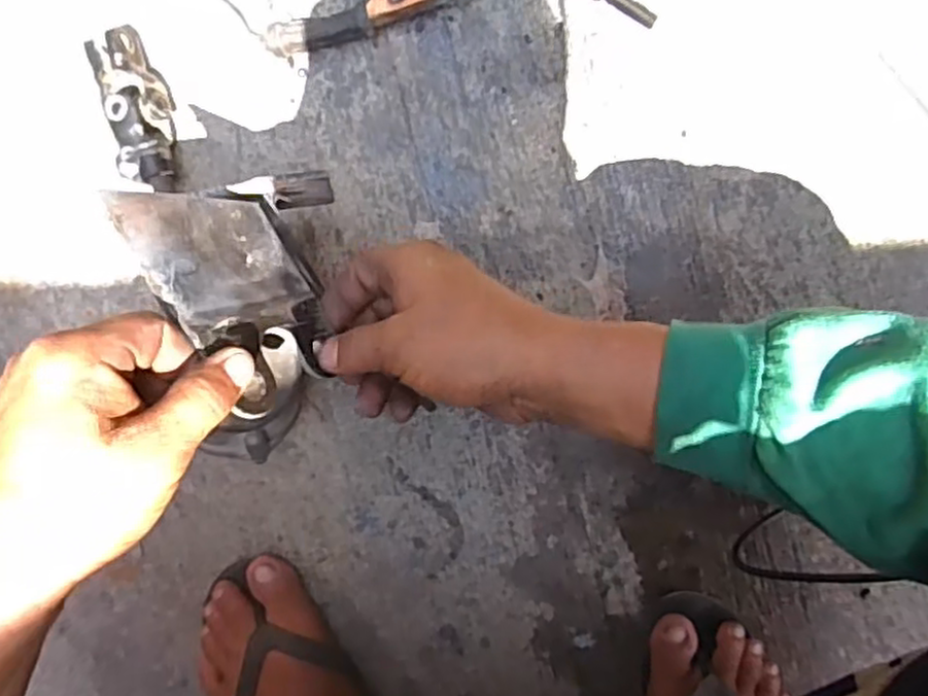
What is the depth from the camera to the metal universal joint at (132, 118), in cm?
50.4
